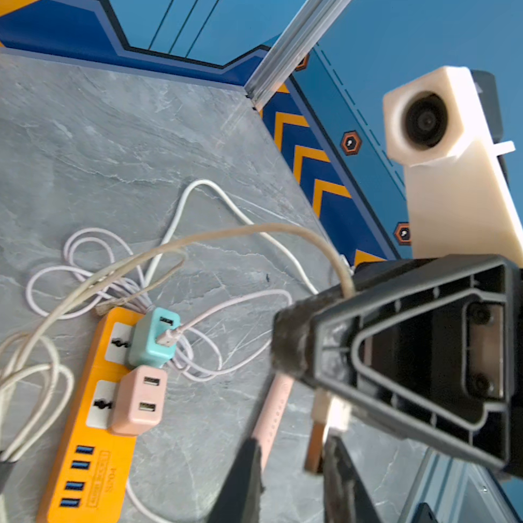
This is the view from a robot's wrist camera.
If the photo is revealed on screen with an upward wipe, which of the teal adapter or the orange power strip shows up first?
the orange power strip
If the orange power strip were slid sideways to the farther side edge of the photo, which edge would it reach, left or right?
right
